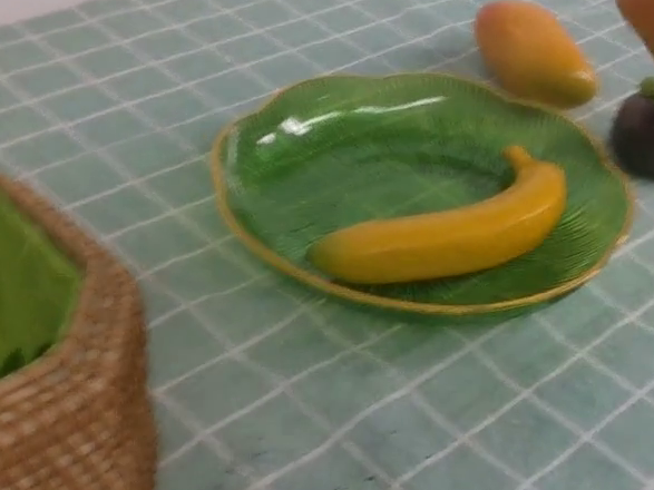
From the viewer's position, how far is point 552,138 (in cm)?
66.0

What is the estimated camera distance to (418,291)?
0.568 m

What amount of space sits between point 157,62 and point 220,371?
1.143 ft

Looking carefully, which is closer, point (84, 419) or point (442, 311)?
point (84, 419)

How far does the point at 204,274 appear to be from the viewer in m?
0.595

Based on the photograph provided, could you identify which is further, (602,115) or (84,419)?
(602,115)

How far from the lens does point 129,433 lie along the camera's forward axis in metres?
0.387

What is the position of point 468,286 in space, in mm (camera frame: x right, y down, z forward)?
(81, 24, 573)

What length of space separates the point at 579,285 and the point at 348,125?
21.5 cm

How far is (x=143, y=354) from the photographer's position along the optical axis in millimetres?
403

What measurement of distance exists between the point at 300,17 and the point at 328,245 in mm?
382

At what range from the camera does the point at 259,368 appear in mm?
533

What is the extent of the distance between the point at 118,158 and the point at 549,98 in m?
0.307

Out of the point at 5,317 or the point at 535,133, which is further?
the point at 535,133

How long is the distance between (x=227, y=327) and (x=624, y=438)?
22.1cm

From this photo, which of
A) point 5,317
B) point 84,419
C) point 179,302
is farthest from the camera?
point 179,302

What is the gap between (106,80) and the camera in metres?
0.775

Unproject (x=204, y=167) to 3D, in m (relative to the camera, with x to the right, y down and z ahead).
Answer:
(-0.081, -0.051, 0.689)

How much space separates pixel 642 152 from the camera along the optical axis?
0.659 metres

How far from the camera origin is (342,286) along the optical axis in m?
0.563

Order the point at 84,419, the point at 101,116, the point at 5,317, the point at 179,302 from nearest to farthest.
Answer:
1. the point at 84,419
2. the point at 5,317
3. the point at 179,302
4. the point at 101,116

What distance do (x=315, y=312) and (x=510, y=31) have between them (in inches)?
11.83

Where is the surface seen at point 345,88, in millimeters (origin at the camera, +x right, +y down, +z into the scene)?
(13, -105, 688)
